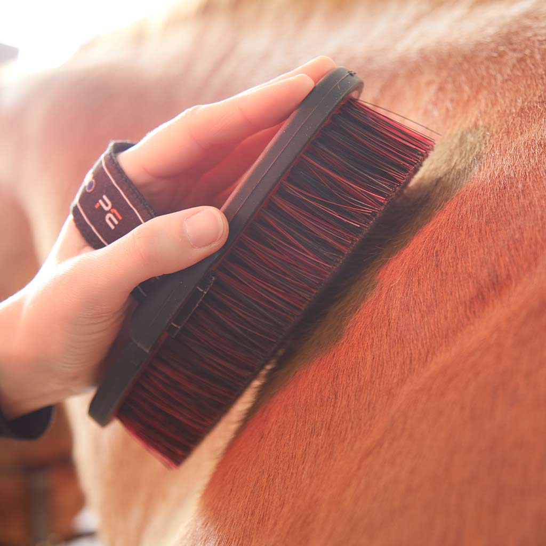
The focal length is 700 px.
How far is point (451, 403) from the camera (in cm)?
23.8
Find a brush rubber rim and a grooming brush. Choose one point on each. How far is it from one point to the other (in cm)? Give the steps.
Brush rubber rim: pixel (239, 217), depth ≈ 29.6 cm
Grooming brush: pixel (258, 267), depth ≈ 30.5 cm
Difference across the image ≈ 2.3 cm
Depth difference = 30.5 - 29.6 = 0.9 cm
Total distance = √(difference across the image² + depth difference²) = √(2.3² + 0.9²) = 2.5 cm
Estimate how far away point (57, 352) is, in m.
0.361
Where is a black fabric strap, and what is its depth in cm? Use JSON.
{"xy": [111, 205], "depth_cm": 33.3}
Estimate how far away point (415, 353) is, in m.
0.259
